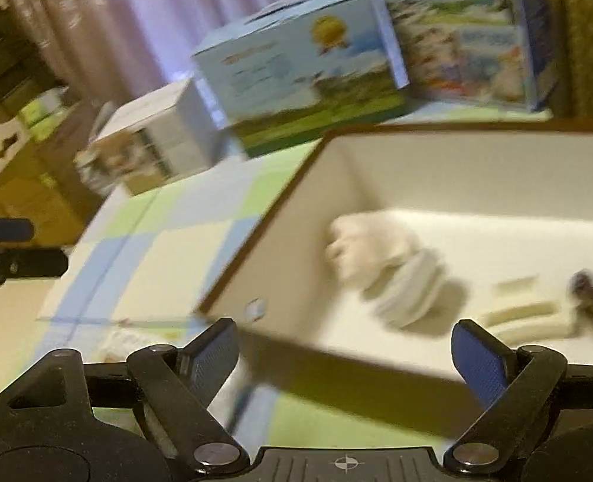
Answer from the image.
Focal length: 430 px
<question>Can you tell how far the spot at pixel (2, 274) is from the camera? A rough figure will do. Tell me briefly.</question>
<answer>Looks like 21 centimeters.</answer>
<question>Compare the spot at pixel (508, 160) with the spot at pixel (301, 293): which one is closer to the camera? Answer in a sentence.</question>
<answer>The spot at pixel (508, 160) is the nearer one.</answer>
<question>farther from camera: the spot at pixel (535, 340) or the spot at pixel (67, 387)? Answer in a sentence.</question>
<answer>That's the spot at pixel (535, 340).</answer>
<question>Work out how far the spot at pixel (448, 49) is from the camera's viewpoint. A rough figure will do. Tell me briefly.</question>
<answer>Close to 55 centimeters.</answer>
<question>how far the spot at pixel (67, 387) from the spot at pixel (508, 160)
A rough figure will do. Tell me briefly.</question>
<answer>~39 centimeters</answer>
